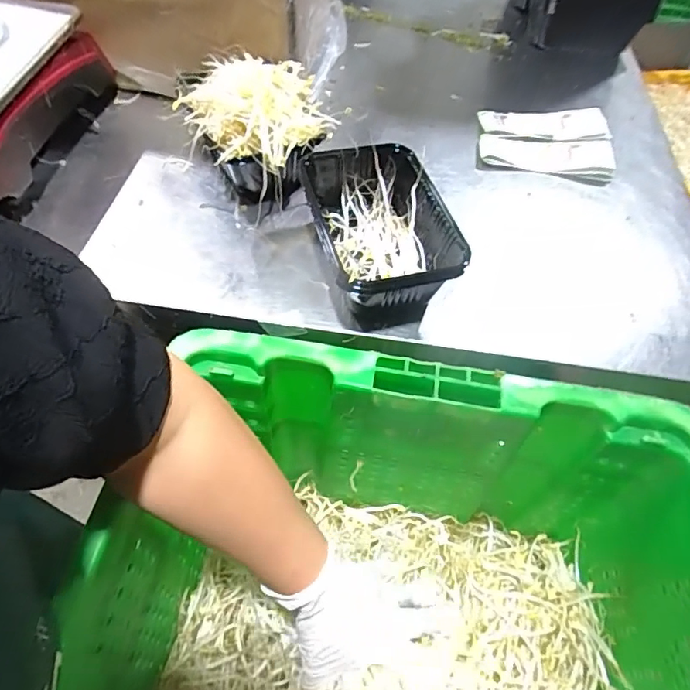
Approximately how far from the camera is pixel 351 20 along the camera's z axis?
2.741 ft

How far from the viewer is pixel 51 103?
0.549 m

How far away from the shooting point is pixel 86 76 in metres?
0.610

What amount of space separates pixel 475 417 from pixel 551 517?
8.28 inches

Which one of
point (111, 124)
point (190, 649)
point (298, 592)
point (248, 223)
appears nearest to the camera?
point (298, 592)

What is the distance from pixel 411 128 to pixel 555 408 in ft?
1.422

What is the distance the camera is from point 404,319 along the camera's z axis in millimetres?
479

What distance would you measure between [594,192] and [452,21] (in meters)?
0.461

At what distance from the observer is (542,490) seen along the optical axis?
450 millimetres

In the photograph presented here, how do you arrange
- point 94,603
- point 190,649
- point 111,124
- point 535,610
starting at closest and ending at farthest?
point 94,603 → point 190,649 → point 535,610 → point 111,124

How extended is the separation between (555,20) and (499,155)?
1.009 feet

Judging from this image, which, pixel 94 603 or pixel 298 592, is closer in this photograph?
pixel 94 603

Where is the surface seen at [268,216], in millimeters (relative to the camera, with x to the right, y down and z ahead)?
(-84, -142, 549)

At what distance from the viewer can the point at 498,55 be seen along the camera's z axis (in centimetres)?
77.7

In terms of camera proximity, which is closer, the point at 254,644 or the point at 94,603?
the point at 94,603

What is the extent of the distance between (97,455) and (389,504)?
34.5 cm

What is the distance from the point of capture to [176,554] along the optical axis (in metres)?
0.402

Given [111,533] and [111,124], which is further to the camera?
[111,124]

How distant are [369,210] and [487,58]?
42.3 cm

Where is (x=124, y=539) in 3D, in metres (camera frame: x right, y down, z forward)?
(-0.136, 0.120, 0.307)

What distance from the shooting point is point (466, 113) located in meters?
0.680

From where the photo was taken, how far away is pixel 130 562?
1.041ft

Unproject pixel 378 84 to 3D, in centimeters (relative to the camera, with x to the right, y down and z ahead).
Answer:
(5.0, -38.7, 73.9)
